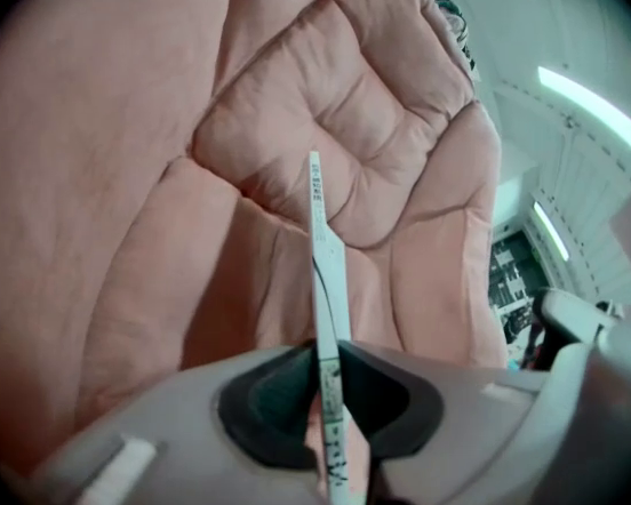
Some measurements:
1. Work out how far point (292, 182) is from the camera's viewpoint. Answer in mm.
About 218 millimeters.
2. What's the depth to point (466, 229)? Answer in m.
About 0.251 meters.
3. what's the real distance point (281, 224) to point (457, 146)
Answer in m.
About 0.390 meters.
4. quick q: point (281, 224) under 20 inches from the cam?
Yes.
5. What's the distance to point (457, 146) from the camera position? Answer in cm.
About 26.4 centimeters.
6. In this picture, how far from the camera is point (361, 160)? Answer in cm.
About 26.6 centimeters.
